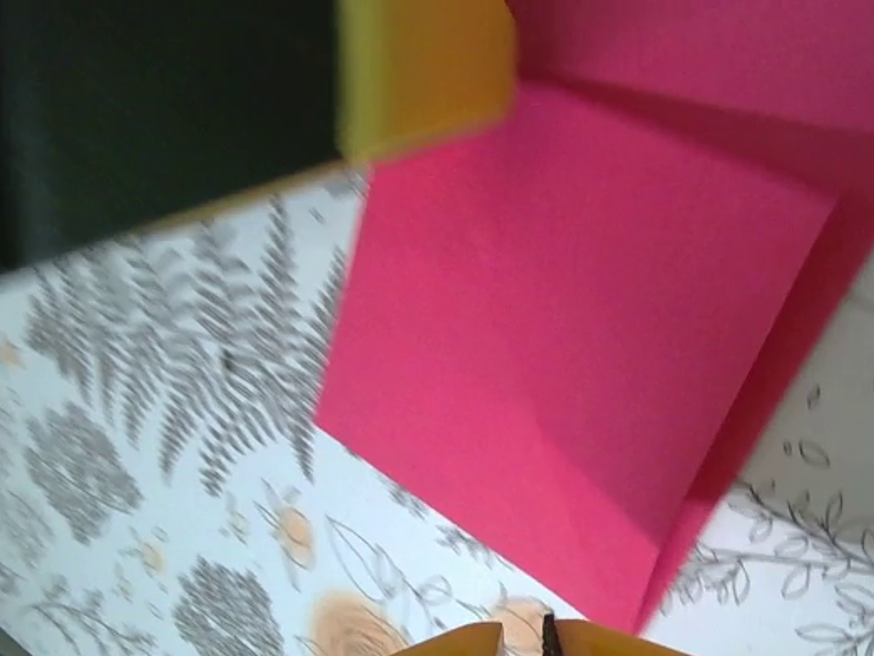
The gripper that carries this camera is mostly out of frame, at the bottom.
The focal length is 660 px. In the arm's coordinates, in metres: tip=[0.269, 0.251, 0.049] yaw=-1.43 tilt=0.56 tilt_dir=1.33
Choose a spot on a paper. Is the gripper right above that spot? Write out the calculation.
Paper: pixel (600, 302)
Spot straight below the gripper: (626, 543)
Error right in the image ≈ -0.006 m
Error up in the image ≈ 0.045 m
Image right, in the arm's axes = (cos(yaw), sin(yaw)) = (cos(-1.43), sin(-1.43)) = (0.140, -0.990)
Image up, in the arm's axes = (-sin(yaw), cos(yaw)) = (0.990, 0.140)
Move = error right * image right + error up * image up = -0.006 * (0.140, -0.990) + 0.045 * (0.990, 0.140) = (0.044, 0.012) m
Goal = tip + move = (0.269, 0.251) + (0.044, 0.012) = (0.313, 0.263) m
Distance to move = sqrt(0.044^2 + 0.012^2) = 0.046 m
Lined up (within 0.02 m)? 0.046 >= 0.02, so no
